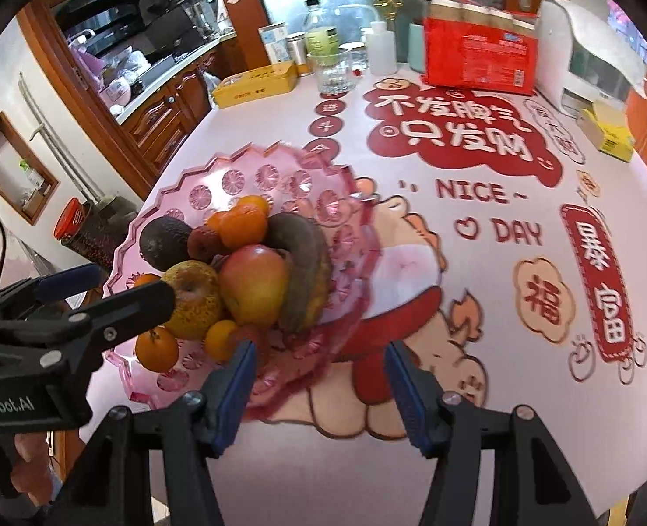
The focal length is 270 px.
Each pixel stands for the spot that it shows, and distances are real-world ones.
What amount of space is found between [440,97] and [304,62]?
33.0cm

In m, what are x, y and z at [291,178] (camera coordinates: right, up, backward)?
(-0.033, 0.088, -0.268)

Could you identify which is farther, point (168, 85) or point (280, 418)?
point (168, 85)

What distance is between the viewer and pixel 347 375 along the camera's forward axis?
0.681ft

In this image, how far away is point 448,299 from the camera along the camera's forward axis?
22.3 cm

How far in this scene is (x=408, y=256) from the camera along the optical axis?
0.826 feet

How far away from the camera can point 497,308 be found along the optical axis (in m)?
0.208

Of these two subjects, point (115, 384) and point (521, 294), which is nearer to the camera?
point (521, 294)

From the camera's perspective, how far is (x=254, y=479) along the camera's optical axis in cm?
17.1

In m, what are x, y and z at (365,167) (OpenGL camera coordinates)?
(0.054, 0.122, -0.324)

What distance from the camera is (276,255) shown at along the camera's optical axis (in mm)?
211

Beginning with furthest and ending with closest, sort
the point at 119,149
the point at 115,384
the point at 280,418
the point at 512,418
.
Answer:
the point at 119,149, the point at 115,384, the point at 280,418, the point at 512,418

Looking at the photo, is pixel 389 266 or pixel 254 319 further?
pixel 389 266

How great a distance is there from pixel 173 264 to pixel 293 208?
13.5 centimetres

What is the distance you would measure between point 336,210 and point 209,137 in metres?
0.388

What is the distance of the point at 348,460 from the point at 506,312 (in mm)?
191

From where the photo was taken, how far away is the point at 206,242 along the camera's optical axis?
0.737 ft

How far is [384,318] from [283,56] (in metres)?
0.659

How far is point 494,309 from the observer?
8.21 inches

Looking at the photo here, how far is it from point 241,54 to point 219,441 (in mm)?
2326

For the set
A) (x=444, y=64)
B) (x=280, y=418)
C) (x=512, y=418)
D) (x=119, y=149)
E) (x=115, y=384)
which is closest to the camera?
(x=512, y=418)

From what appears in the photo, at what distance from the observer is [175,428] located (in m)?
0.059

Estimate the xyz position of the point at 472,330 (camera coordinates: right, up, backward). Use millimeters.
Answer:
(132, -58, -204)
